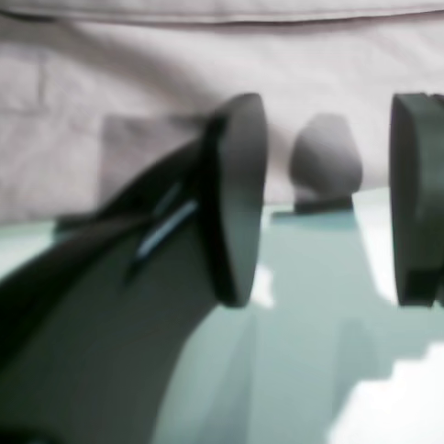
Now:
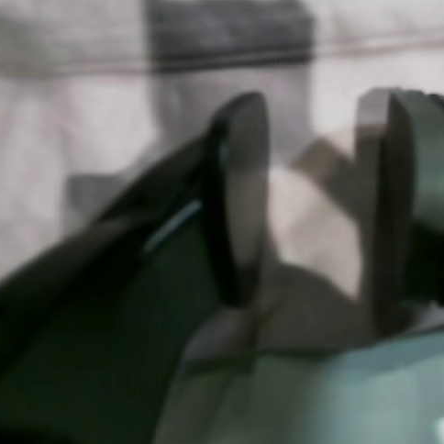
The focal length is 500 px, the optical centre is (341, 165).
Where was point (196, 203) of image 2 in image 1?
on the gripper
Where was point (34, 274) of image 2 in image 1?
on the gripper
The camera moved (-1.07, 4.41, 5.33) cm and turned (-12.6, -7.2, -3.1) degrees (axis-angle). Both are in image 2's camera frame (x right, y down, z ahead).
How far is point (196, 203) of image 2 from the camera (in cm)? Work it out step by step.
In image 1: it moves with the camera, so can't triangulate
Depth by eye ≈ 8.4 cm
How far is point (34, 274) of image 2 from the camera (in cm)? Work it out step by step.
In image 1: it moves with the camera, so can't triangulate
Depth by eye ≈ 6.3 cm
